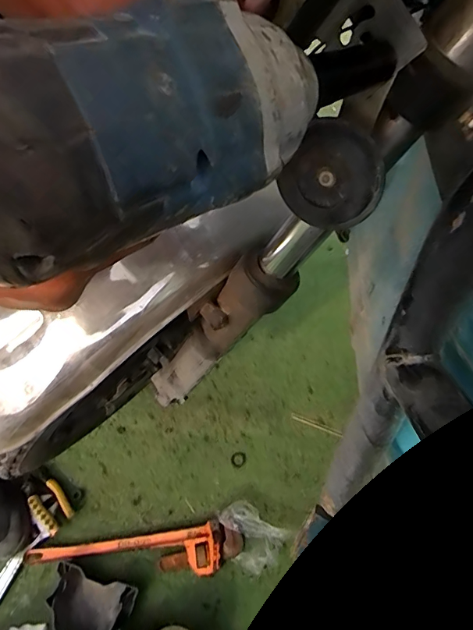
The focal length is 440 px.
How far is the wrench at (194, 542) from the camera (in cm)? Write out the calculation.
Edges: (27, 562), (232, 529)
True size parallel to the image plane ≈ 35.6 cm
Size in the image = √((232 − 27)² + (562 − 529)²) = 208 px
Depth = focal length × true size / size in the image = 440 × 35.6 / 208 = 75.3 cm
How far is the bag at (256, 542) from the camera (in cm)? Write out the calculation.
Edges: (218, 516), (279, 557)
True size parallel to the image plane ≈ 12.5 cm
Size in the image = √((279 − 218)² + (557 − 516)²) = 73 px
Depth = focal length × true size / size in the image = 440 × 12.5 / 73 = 75.3 cm
